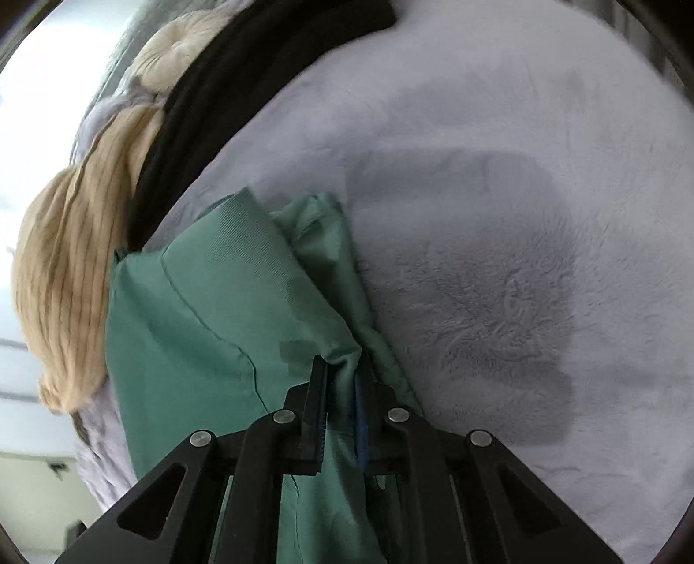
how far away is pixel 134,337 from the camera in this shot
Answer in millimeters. Roughly 170 mm.
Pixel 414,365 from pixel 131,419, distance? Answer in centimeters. Roughly 23.8 cm.
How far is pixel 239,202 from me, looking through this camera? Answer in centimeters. Roughly 11.2 cm.
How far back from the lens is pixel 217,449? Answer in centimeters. Roughly 6.2 cm.
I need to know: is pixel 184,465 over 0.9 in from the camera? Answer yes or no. Yes.
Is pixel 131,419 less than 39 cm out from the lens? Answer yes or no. Yes.
